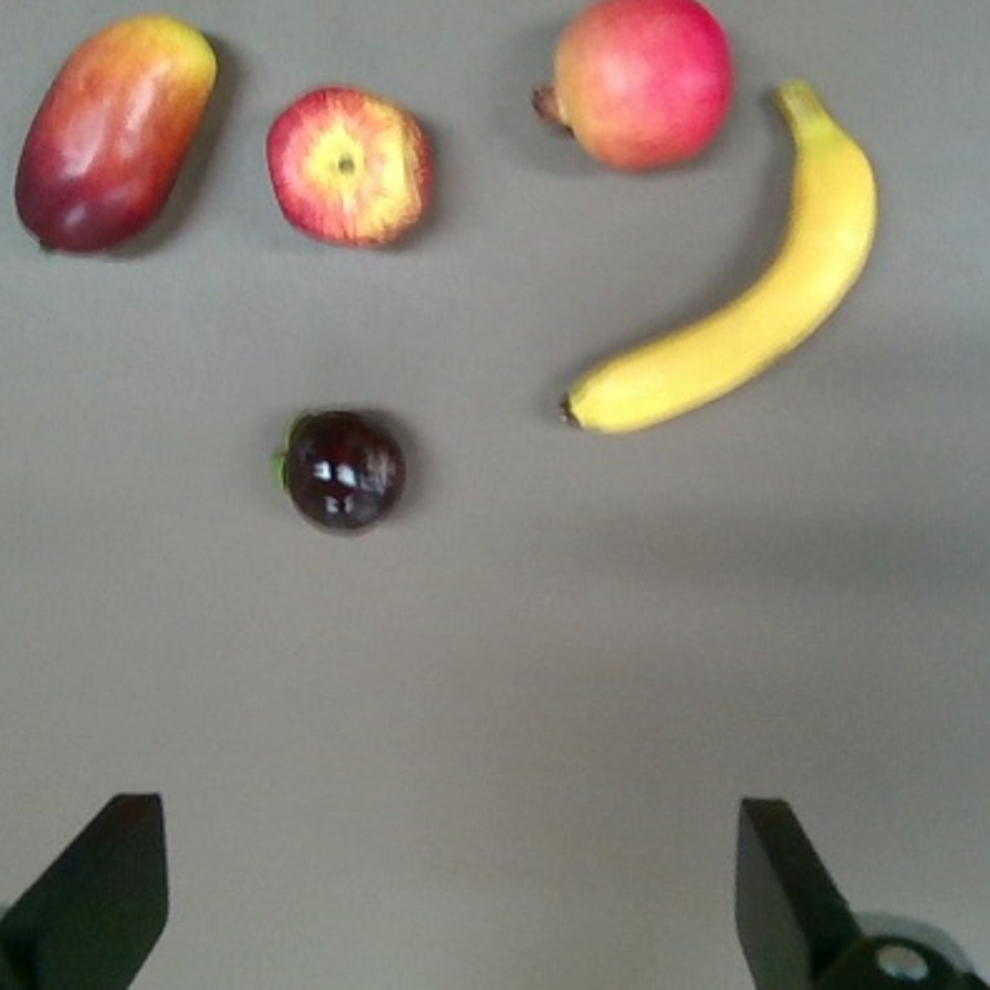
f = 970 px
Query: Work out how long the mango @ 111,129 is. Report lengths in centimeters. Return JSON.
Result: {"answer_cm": 11.8}
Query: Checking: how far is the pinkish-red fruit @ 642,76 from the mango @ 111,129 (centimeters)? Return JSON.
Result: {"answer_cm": 23.4}
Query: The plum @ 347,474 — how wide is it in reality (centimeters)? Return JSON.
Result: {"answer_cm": 5.9}
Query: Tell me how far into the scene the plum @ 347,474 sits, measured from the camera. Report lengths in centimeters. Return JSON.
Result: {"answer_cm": 46.2}
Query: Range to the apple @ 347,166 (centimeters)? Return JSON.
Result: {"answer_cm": 42.1}
